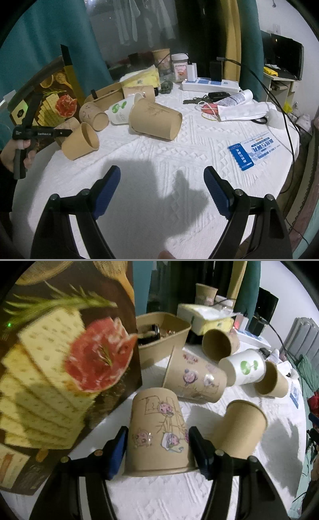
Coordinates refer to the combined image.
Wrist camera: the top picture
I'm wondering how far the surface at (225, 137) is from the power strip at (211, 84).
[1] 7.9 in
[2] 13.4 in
1
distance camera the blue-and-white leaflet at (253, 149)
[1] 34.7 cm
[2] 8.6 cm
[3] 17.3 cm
3
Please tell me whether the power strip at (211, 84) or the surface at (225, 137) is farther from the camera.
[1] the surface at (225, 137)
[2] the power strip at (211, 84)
2
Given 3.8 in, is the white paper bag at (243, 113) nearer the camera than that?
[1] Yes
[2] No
2
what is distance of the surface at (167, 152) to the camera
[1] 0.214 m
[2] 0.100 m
1
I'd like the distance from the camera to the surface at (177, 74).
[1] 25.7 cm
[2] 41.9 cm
2
